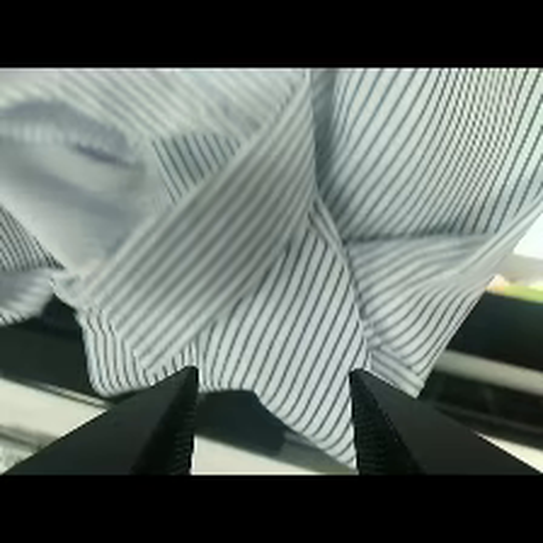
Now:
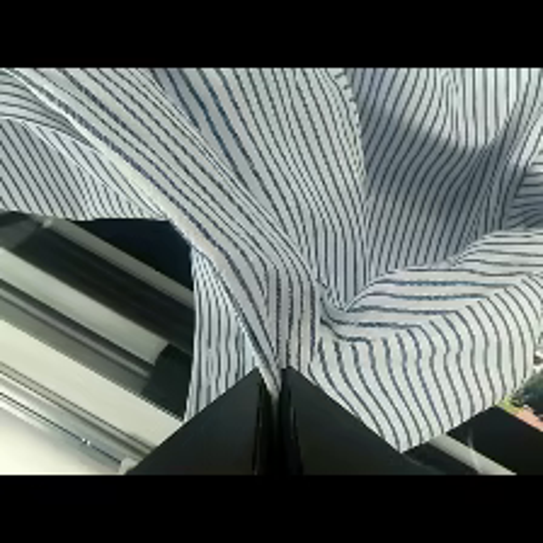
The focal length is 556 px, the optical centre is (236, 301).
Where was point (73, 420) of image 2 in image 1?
out of view
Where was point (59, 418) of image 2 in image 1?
out of view
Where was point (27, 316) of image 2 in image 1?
out of view
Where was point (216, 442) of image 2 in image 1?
on the gripper
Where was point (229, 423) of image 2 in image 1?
on the gripper
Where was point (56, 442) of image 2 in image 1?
out of view
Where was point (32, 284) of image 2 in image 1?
out of view
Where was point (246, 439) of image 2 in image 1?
on the gripper
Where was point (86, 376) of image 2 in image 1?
out of view
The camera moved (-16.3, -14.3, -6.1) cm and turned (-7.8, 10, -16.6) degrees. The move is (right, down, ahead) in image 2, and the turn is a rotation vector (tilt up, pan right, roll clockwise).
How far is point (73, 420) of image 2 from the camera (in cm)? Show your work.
Same point in image 1: out of view, so can't triangulate
Estimated depth ≈ 39.6 cm
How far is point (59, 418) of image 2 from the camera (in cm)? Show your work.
Same point in image 1: out of view, so can't triangulate
Estimated depth ≈ 39.9 cm
